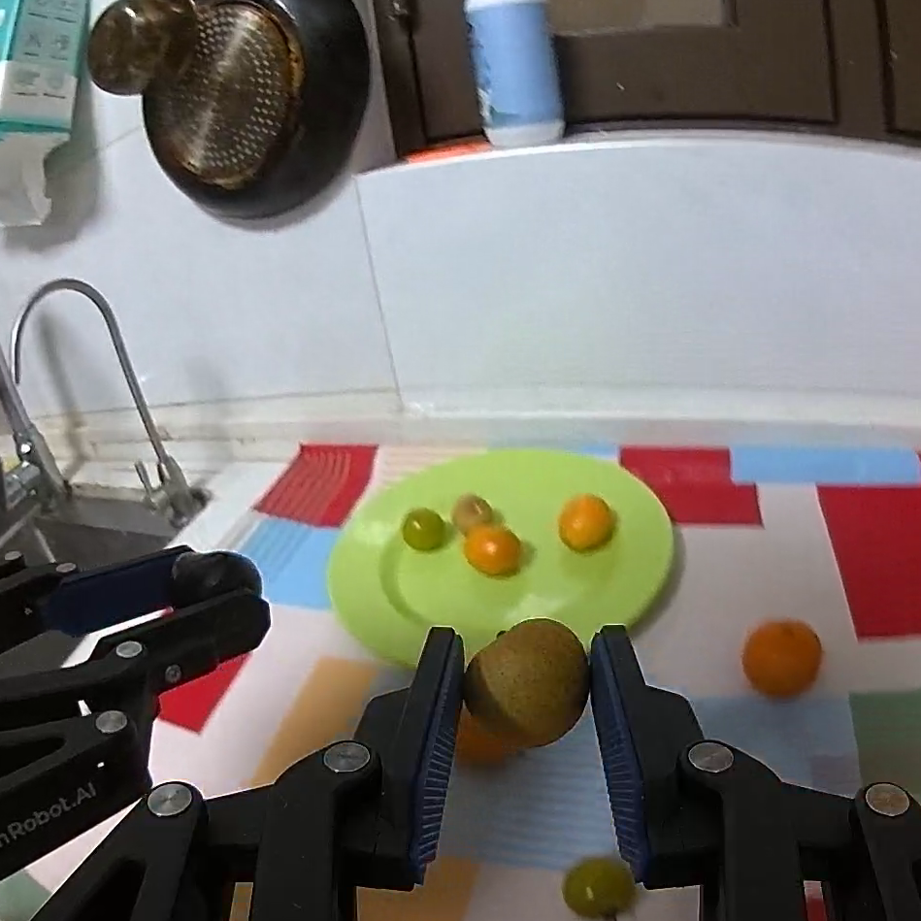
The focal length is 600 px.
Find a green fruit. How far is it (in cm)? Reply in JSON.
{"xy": [598, 886], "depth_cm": 18.4}
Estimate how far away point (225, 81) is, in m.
0.327
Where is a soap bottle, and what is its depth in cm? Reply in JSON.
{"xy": [513, 49], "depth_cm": 33.2}
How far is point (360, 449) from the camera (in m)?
0.510
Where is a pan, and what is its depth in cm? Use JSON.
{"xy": [246, 98], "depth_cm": 33.4}
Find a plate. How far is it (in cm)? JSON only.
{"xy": [644, 574], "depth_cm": 33.7}
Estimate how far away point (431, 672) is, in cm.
10.2
